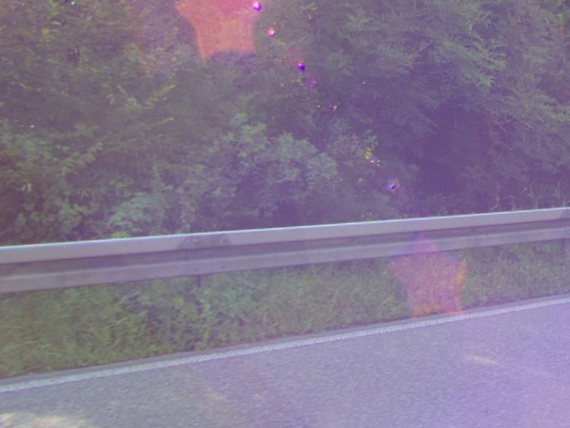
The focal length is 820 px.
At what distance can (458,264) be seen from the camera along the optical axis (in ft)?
25.5

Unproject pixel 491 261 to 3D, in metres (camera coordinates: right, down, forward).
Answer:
(1.93, 0.42, 7.64)

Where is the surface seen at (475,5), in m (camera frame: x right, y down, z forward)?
(2.59, -2.73, 10.81)

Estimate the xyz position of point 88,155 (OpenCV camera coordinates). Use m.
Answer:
(-2.08, -0.62, 8.91)

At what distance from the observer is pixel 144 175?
890 cm

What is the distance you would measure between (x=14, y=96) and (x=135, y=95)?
3.98 feet

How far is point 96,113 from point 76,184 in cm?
87

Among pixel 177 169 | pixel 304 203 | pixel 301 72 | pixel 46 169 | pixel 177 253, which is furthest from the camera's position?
pixel 301 72

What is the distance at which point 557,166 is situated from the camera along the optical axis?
1126 centimetres

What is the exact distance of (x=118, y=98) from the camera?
844 cm

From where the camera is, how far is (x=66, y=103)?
28.9 feet

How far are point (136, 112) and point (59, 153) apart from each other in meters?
1.23

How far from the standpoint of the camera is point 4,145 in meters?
7.89

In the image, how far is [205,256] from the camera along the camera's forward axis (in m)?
6.31

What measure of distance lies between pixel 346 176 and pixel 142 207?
364cm

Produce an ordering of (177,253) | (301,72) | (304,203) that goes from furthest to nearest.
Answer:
(301,72) > (304,203) > (177,253)

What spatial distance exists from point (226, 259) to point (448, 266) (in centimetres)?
236

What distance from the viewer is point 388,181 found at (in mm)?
11753

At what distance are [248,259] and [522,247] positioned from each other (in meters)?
3.11

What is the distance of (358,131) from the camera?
9932 millimetres

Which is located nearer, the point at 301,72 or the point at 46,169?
the point at 46,169

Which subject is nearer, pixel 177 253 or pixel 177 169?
pixel 177 253

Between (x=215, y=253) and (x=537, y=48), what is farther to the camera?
(x=537, y=48)
